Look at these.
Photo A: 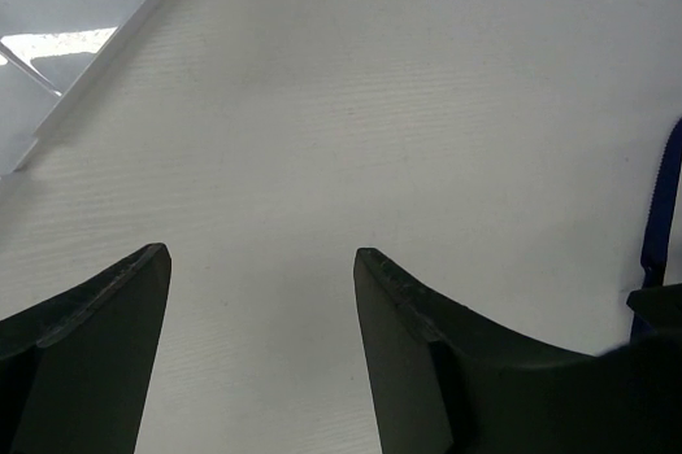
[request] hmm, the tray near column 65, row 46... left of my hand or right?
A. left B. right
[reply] A
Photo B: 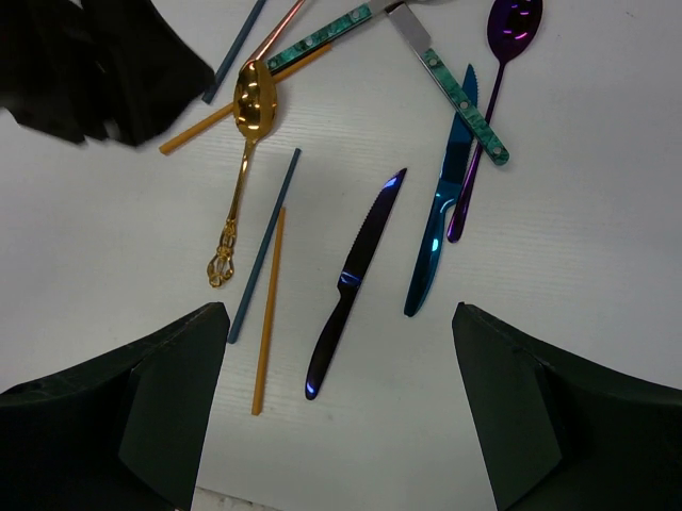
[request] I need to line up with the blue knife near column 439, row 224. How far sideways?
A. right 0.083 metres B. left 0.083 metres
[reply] A
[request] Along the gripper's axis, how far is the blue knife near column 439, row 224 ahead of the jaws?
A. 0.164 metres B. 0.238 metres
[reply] A
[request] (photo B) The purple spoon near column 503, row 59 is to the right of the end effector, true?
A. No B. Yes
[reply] B
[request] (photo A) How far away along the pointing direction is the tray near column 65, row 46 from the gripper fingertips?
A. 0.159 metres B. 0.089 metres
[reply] A
